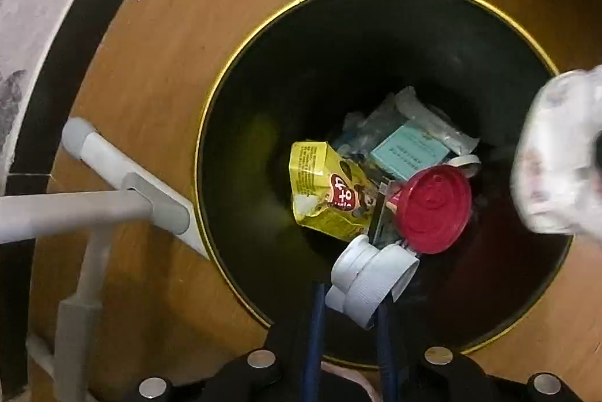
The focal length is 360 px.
Starting at the camera, which would the arm touch after the shorter straight move, the white bottle cap seen at (370, 275) or the red lid?
[a] the white bottle cap
[b] the red lid
a
If you kept only the pixel columns with index below width / 2, would the red lid still be visible?
[a] no
[b] yes
a
Which of the white bottle cap seen at (370, 275) or the red lid would a wiper moving upward from the image's bottom border reach sooner?
[a] the white bottle cap
[b] the red lid
a
Scanning this photo from top to bottom, which of the white bottle cap seen at (370, 275) or the teal packet seen at (410, 151) do you reach last?
[a] the teal packet
[b] the white bottle cap
b
The red lid would linger in the frame longest under a pan in which direction, right or left?
[a] right
[b] left
a
If the image were flipped top to bottom before planning, on which side, right or left, would the teal packet seen at (410, 151) appear?
[a] left
[b] right
b
